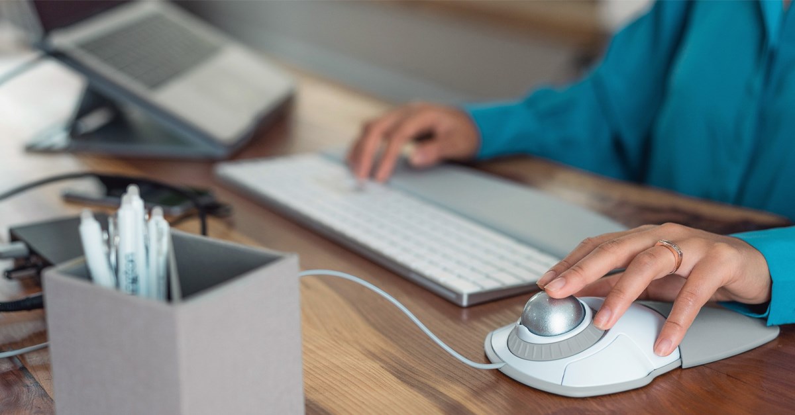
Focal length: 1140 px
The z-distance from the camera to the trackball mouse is 720 mm.
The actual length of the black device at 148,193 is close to 135 mm.
